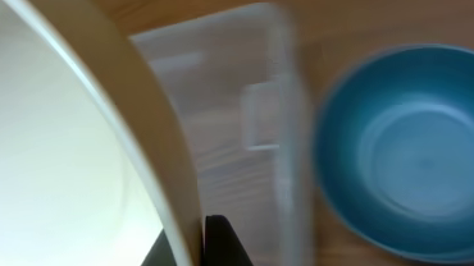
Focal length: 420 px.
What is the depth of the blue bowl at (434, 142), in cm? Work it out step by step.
Physical size ≈ 17.0 cm
Opposite edges: (435, 45), (435, 262)
Size in the image = 262 − 45 = 217 px
Distance from the camera = focal length × physical size ÷ size in the image = 420 × 17.0 ÷ 217 = 32.9 cm
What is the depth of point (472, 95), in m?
0.341
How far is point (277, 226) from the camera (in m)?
0.408
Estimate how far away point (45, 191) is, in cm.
14.2
